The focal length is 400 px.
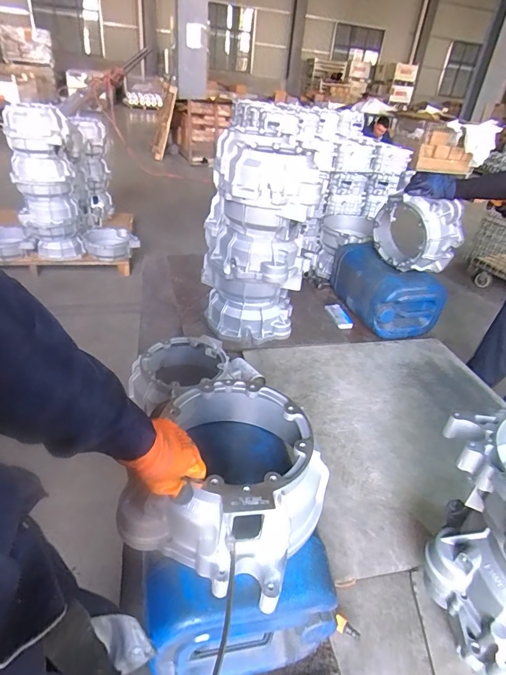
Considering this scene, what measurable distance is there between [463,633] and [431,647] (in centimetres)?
12.0

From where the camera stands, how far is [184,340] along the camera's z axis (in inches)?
47.71

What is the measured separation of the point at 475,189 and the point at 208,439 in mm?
1064

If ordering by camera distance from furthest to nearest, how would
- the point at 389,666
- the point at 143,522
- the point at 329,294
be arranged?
the point at 329,294, the point at 389,666, the point at 143,522

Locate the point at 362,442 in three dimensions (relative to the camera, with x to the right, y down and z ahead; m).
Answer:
(0.287, 0.275, 1.054)

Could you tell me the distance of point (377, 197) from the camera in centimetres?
249.6

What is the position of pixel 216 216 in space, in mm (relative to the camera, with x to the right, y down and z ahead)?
(-143, -470, 1566)

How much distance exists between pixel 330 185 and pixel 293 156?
146.8 centimetres

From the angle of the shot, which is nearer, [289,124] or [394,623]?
[394,623]

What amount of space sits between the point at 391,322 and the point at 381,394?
0.336 m

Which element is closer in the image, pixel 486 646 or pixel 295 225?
pixel 486 646

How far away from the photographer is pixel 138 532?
55.9cm

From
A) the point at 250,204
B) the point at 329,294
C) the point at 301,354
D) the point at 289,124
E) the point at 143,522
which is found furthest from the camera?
the point at 289,124

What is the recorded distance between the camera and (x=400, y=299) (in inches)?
55.18

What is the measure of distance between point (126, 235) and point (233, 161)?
1458 millimetres

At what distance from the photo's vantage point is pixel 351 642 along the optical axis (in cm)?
67.5

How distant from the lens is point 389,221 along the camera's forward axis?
143.3cm

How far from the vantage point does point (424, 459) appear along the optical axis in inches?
39.95

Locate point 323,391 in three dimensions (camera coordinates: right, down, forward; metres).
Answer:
(0.211, 0.163, 1.211)

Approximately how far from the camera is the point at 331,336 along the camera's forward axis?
57.71 inches

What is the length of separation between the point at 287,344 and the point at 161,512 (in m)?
0.900

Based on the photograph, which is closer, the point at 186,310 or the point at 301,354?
the point at 301,354

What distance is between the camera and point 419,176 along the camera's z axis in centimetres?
135.3
